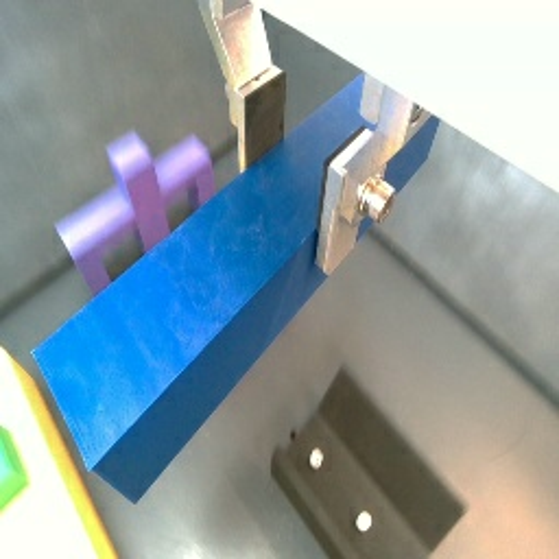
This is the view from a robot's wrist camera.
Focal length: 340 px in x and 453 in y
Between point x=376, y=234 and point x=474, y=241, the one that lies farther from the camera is point x=376, y=234.
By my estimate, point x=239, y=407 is 32 cm from the camera.
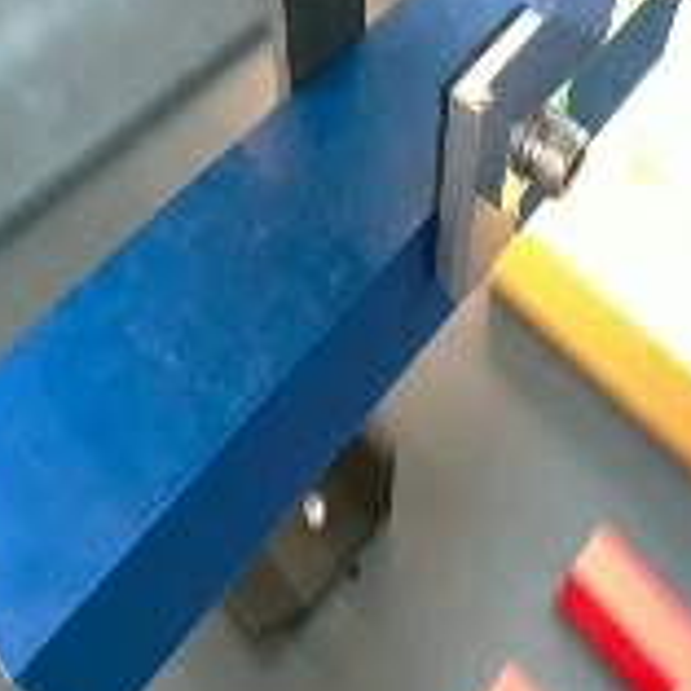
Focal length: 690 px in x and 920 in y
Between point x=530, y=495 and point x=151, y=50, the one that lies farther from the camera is point x=151, y=50.
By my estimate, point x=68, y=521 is 10 cm from the camera.
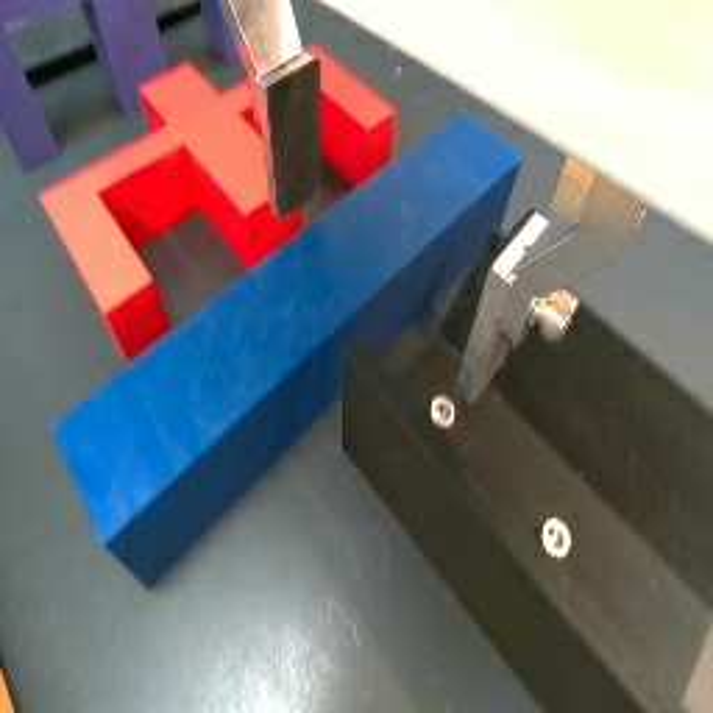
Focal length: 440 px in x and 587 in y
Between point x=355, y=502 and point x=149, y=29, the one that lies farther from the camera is point x=149, y=29.
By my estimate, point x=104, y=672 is 14 cm from the camera.
